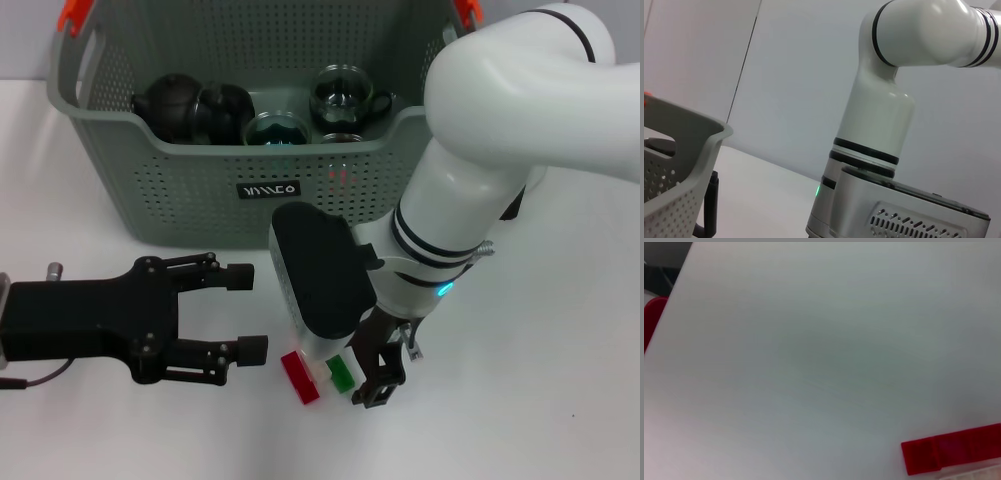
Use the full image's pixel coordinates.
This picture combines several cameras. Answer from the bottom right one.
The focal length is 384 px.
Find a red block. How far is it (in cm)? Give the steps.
Position in the image: (954, 448)
Edge pixels: (951, 432), (958, 465)
Apparent size = √((958 - 951)² + (465 - 432)²) = 34 px
Real size ≈ 1.6 cm
Depth = focal length · real size / apparent size = 384 · 1.6 / 34 = 18.1 cm
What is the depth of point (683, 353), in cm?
20.1
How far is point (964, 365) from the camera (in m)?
0.202
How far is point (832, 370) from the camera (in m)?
0.200
